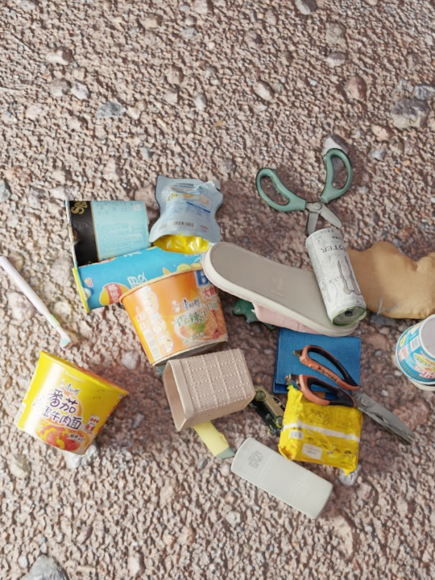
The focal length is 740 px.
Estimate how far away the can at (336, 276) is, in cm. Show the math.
Opposite edges: (320, 229), (351, 325)
True size across the view ≈ 15.4 cm
Size in pixels = sqrt((351 - 320)^2 + (325 - 229)^2) = 101 px
Distance from the camera = focal length * true size / size in pixels = 740 * 15.4 / 101 = 112.8 cm
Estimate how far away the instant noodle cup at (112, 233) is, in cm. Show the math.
Opposite edges: (70, 232), (148, 232)
True size across the view ≈ 12.2 cm
Size in pixels = 148 - 70 = 78 px
Distance from the camera = focal length * true size / size in pixels = 740 * 12.2 / 78 = 115.7 cm
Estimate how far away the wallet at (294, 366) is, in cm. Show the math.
Opposite edges: (275, 361), (360, 361)
True size across the view ≈ 13.0 cm
Size in pixels = 360 - 275 = 85 px
Distance from the camera = focal length * true size / size in pixels = 740 * 13.0 / 85 = 113.2 cm
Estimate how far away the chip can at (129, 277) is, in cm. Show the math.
Opposite edges: (78, 290), (201, 254)
True size across the view ≈ 19.8 cm
Size in pixels = sqrt((201 - 78)^2 + (290 - 254)^2) = 128 px
Distance from the camera = focal length * true size / size in pixels = 740 * 19.8 / 128 = 114.5 cm
